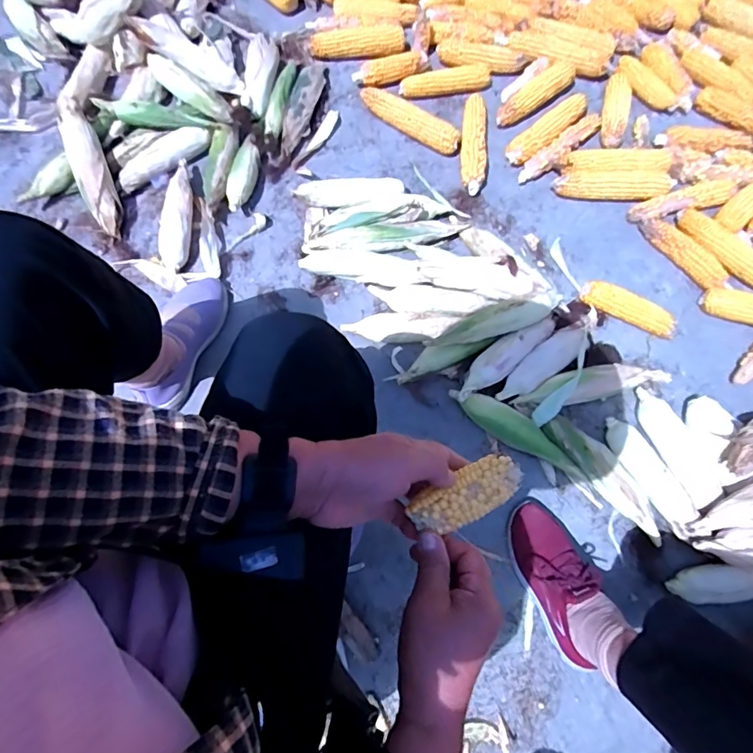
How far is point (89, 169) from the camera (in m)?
0.870
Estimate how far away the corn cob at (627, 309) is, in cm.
85.0
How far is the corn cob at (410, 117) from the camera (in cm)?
96.7
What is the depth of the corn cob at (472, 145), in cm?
95.9
